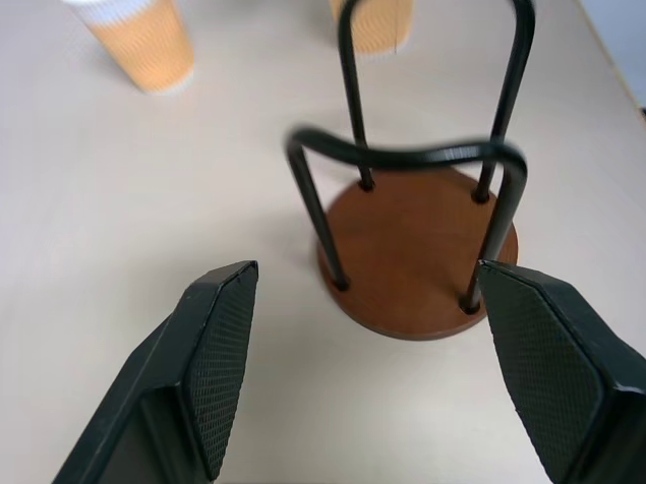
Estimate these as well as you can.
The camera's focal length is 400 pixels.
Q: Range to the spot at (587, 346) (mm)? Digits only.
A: 63
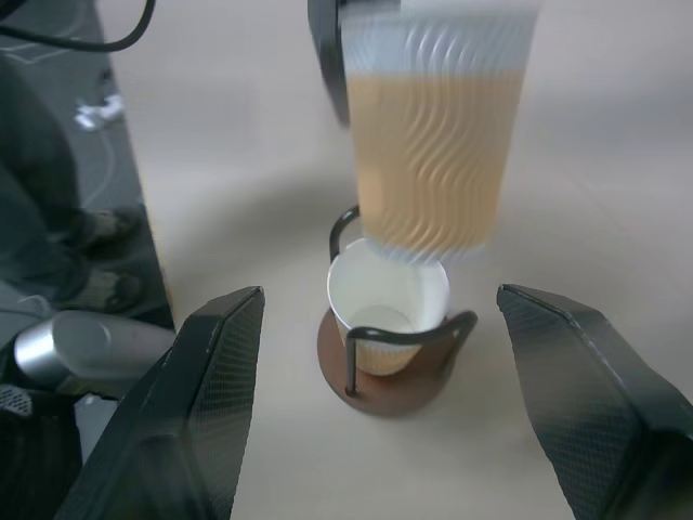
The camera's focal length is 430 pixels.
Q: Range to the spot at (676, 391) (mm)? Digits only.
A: 61
